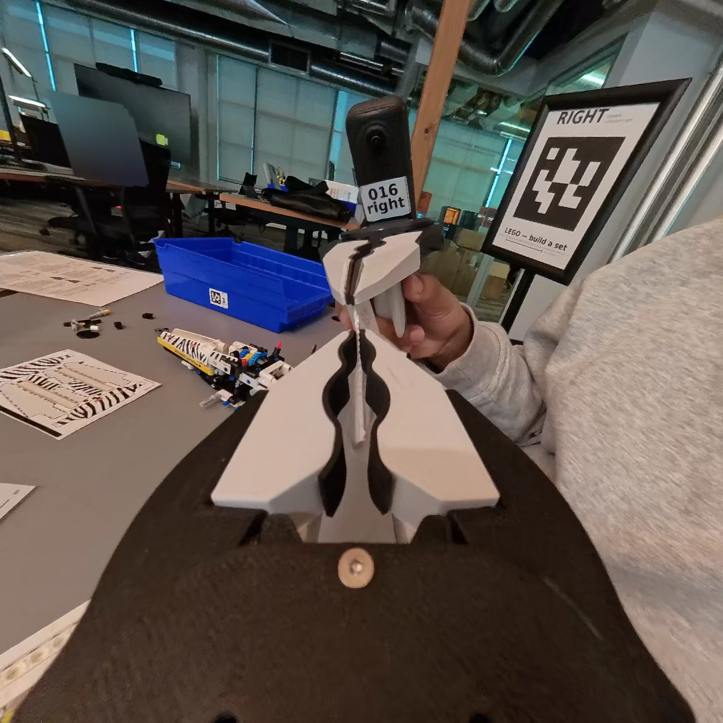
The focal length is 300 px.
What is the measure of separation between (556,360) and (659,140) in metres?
3.256

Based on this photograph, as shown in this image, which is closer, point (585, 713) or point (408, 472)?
point (585, 713)

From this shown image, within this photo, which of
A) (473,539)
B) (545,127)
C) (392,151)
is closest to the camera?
(473,539)

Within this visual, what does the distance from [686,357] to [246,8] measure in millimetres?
5901

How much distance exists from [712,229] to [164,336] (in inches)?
22.28

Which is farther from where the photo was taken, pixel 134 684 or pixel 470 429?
pixel 470 429

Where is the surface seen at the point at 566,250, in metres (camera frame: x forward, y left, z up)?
(0.593, -0.400, 0.217)

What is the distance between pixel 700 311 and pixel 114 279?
867mm

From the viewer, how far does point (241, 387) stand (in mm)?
348

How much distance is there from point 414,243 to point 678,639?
0.291m

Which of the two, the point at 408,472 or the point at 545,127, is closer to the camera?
the point at 408,472

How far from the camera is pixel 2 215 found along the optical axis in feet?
10.804

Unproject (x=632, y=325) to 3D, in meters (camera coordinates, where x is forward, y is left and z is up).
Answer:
(0.276, -0.246, 0.033)

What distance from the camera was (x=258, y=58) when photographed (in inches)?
187.83

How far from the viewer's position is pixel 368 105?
0.710ft

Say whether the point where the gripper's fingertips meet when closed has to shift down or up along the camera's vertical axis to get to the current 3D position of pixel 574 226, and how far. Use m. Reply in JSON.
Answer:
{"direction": "up", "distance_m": 0.242}

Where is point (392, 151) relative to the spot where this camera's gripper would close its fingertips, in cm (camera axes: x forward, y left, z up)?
(7.5, -2.3, 14.3)

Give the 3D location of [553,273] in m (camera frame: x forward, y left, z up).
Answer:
(0.614, -0.389, 0.179)

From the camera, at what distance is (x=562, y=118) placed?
0.592 metres

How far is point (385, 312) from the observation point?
0.227 m

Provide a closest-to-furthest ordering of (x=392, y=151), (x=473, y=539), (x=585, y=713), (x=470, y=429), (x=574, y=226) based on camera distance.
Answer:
(x=585, y=713)
(x=473, y=539)
(x=470, y=429)
(x=392, y=151)
(x=574, y=226)

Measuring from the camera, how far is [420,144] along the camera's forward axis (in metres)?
2.494

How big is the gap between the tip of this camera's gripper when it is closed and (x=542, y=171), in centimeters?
71.6

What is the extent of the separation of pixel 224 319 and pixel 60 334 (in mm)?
219

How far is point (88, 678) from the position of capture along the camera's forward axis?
41 mm

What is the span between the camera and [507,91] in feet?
11.435

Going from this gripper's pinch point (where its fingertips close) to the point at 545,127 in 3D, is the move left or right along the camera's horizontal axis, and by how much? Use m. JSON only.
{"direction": "right", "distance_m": 0.377}
